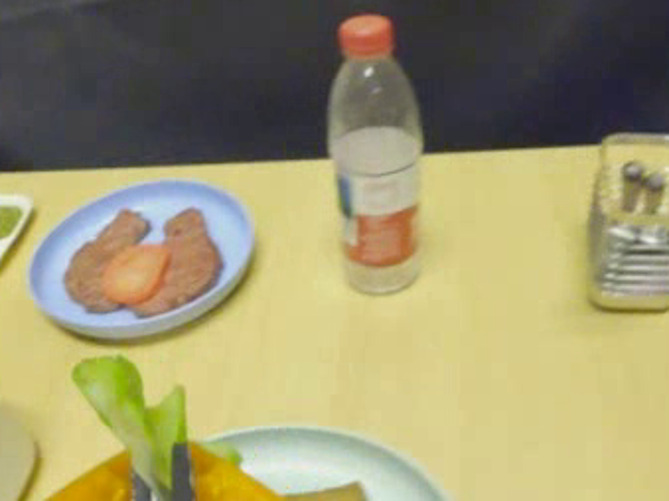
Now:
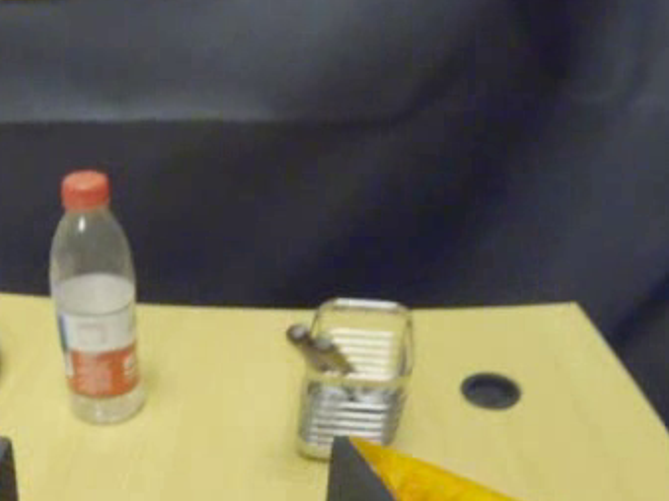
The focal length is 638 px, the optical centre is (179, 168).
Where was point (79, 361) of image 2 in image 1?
[365, 227]
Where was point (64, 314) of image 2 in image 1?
[346, 176]
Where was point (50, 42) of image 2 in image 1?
out of view
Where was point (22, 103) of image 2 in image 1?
out of view
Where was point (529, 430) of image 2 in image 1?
out of view
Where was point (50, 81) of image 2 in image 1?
out of view
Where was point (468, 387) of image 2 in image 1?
out of view
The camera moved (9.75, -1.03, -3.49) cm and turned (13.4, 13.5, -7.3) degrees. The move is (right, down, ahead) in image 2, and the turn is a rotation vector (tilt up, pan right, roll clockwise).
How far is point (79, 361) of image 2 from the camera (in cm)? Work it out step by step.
In image 1: (365, 227)
Lens distortion: too large to triangulate
Estimated depth: about 47.6 cm
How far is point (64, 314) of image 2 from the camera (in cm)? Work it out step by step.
In image 1: (346, 176)
Lens distortion: too large to triangulate
Estimated depth: about 46.6 cm
